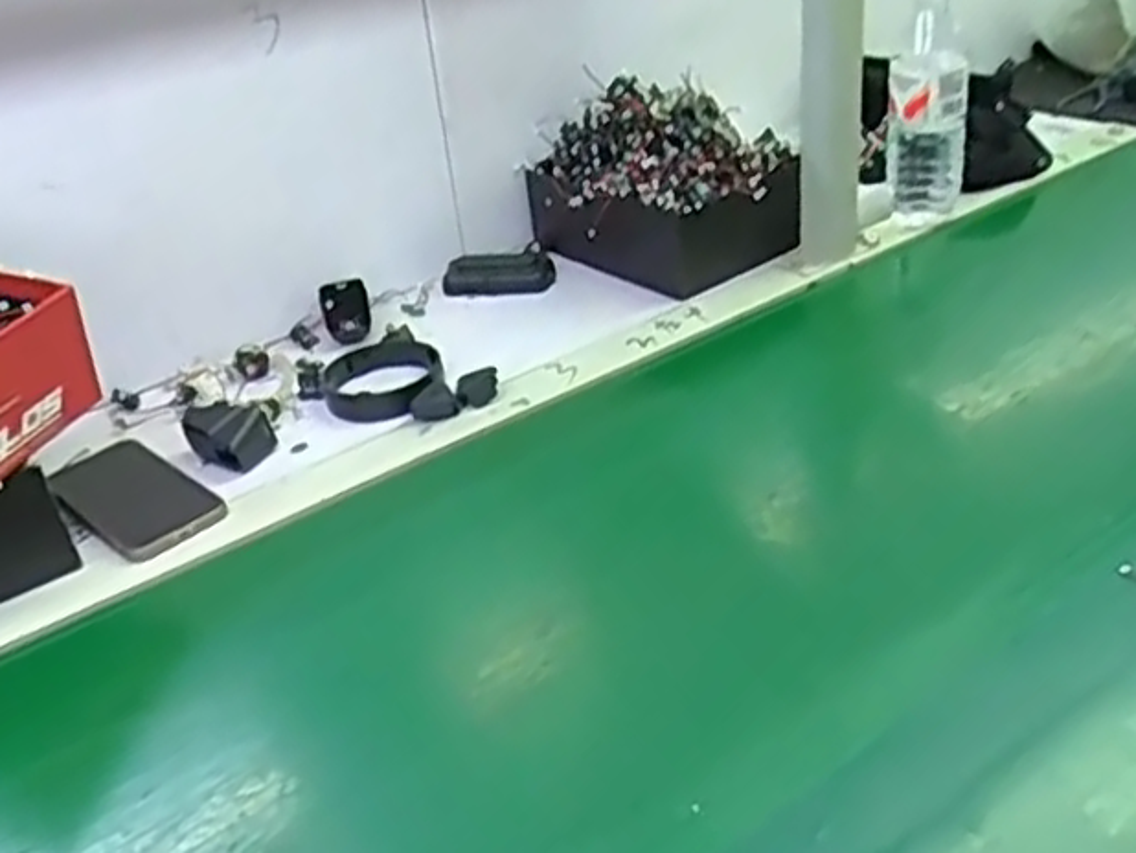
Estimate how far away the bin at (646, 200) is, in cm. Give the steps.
Edge pixels: (525, 182), (799, 182)
Physical span parallel to the image plane: about 26.7 cm
Apparent span = 799 - 525 = 274 px
Focal length: about 1110 px
Depth = focal length * physical span / apparent span = 1110 * 26.7 / 274 = 108.2 cm
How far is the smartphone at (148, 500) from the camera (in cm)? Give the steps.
Edge pixels: (48, 478), (227, 513)
Physical span parallel to the image plane: about 13.3 cm
Apparent span = sqrt((227 - 48)^2 + (513 - 478)^2) = 182 px
Depth = focal length * physical span / apparent span = 1110 * 13.3 / 182 = 81.1 cm
